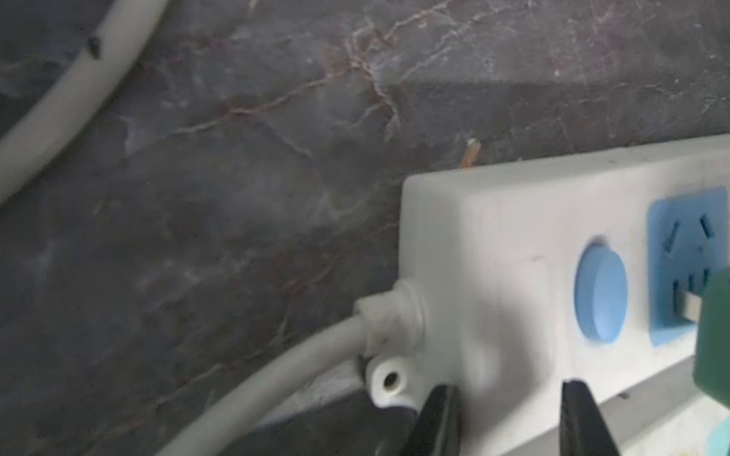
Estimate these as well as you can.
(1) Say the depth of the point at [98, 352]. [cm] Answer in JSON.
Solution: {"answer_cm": 10.5}
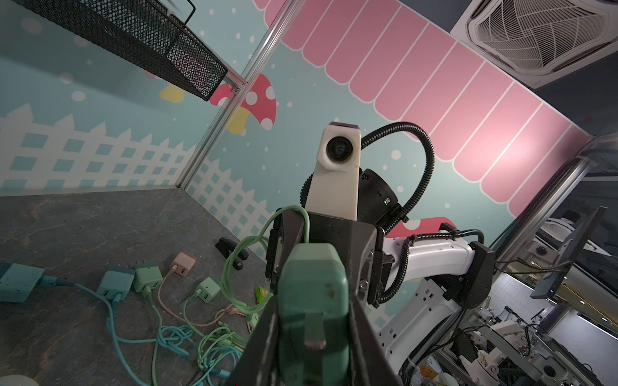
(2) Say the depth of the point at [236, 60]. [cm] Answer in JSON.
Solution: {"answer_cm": 73.4}
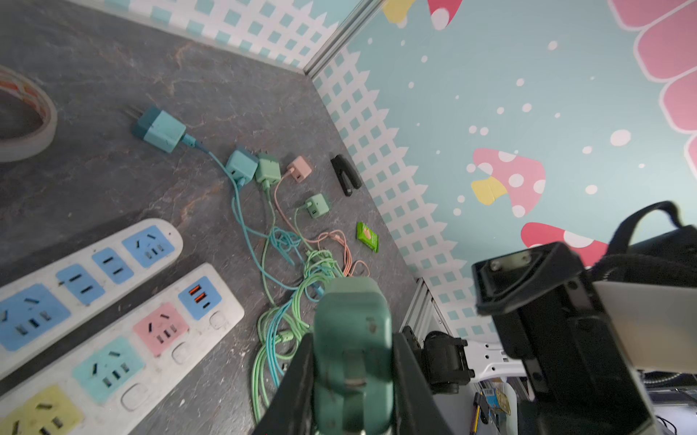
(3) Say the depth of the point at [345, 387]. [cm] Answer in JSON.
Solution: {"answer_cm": 8.2}
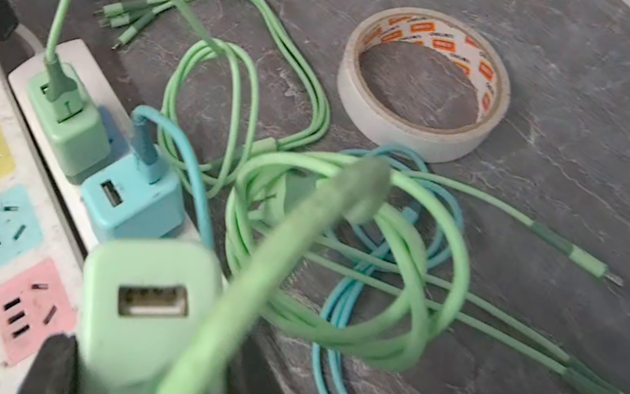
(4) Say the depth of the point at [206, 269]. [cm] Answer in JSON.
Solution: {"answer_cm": 9.3}
